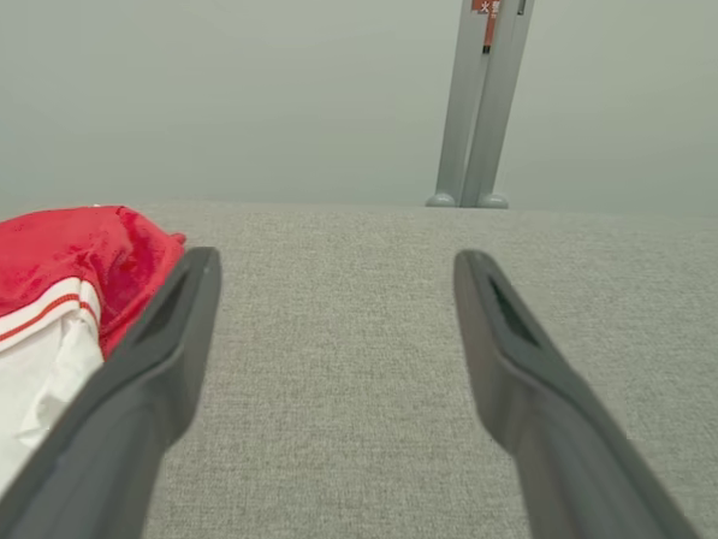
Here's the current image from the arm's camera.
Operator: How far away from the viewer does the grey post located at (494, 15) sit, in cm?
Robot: 65.5 cm
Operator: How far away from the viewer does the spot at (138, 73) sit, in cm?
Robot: 65.1 cm
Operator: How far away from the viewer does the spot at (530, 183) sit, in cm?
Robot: 76.9 cm
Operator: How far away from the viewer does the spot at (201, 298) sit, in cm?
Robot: 9.1 cm
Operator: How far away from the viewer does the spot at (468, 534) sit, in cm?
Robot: 21.9 cm
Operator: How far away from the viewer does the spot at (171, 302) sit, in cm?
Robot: 9.0 cm
